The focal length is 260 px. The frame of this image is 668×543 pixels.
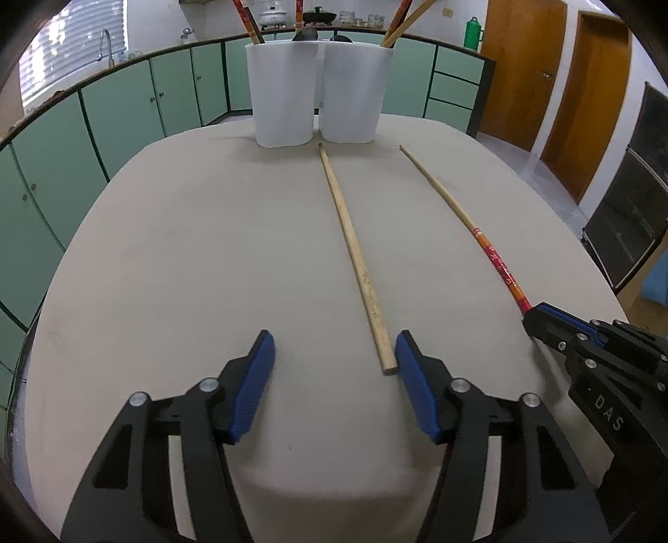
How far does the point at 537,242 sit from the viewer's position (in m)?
0.182

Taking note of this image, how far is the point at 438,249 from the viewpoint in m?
0.165

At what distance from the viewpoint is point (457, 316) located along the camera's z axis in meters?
0.133

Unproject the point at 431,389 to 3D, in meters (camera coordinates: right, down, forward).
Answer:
(0.032, 0.039, 0.076)

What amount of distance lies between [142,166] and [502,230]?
41.9cm

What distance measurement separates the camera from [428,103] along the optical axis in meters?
1.551

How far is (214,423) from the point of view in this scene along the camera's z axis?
6.0 centimetres

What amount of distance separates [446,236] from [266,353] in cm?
14.5

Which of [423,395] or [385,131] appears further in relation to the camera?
[385,131]

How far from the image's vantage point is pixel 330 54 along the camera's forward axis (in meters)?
0.176

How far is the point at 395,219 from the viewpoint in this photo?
0.182m

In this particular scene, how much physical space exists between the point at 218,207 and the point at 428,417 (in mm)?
195

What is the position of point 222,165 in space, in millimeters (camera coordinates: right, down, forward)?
(-117, -111, 228)

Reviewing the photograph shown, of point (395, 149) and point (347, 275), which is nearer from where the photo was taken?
point (347, 275)

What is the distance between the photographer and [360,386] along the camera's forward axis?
108 millimetres

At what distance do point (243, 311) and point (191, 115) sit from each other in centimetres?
193.4

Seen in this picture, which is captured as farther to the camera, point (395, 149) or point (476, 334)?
point (395, 149)
